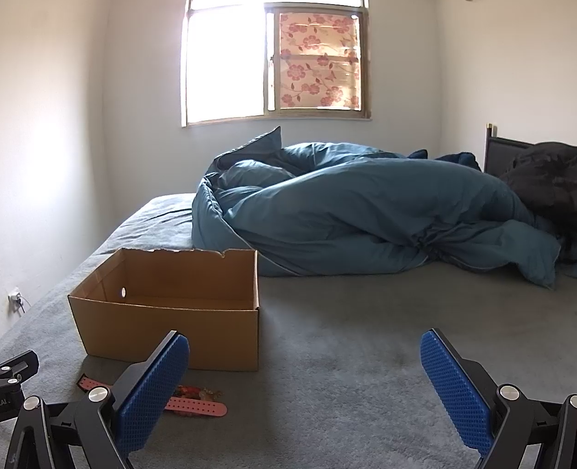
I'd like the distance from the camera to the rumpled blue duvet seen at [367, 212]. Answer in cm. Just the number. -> 64.4
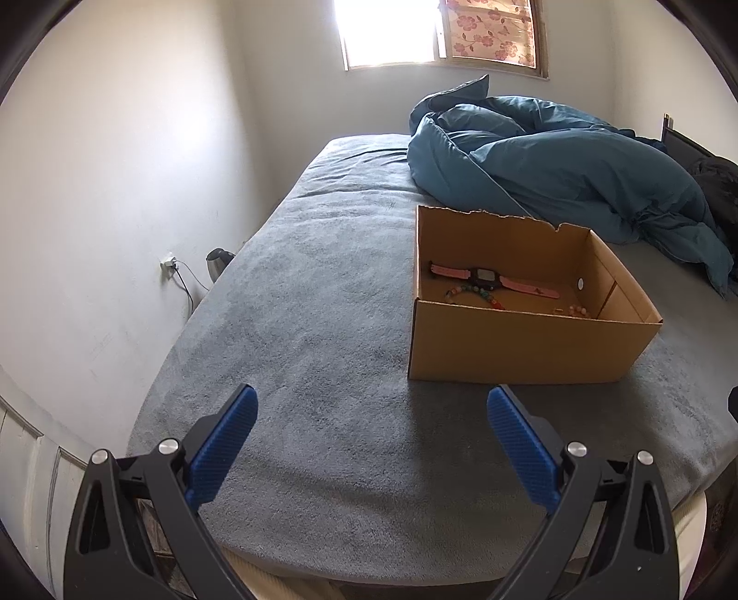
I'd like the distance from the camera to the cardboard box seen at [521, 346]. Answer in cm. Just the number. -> 23.3
